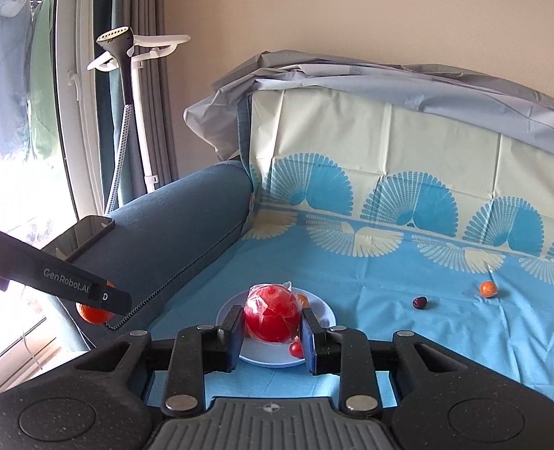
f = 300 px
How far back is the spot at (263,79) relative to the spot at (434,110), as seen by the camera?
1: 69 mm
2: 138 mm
2

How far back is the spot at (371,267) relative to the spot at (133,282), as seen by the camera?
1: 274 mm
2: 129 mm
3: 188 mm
3

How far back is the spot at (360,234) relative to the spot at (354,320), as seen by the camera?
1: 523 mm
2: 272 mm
2

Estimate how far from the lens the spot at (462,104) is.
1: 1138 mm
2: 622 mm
2

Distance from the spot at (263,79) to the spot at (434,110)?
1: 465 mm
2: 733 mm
1

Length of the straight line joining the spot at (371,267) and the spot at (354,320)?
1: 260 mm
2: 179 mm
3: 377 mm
2

